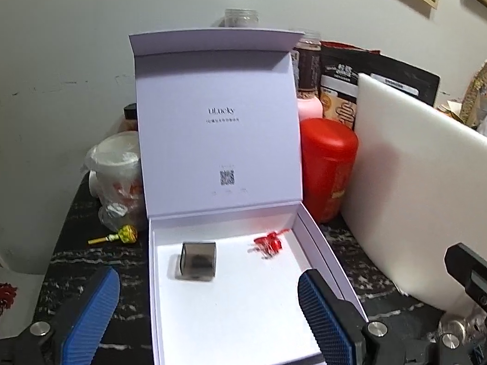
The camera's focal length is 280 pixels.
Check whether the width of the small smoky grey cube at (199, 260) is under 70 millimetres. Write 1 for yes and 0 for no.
1

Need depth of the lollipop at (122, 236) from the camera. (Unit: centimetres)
40.6 centimetres

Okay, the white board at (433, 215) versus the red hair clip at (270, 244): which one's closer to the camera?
the white board

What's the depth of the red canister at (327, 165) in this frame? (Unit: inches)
14.7 inches

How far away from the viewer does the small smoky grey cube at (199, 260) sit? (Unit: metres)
0.352 metres

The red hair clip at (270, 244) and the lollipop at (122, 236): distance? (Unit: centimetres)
21.5 centimetres

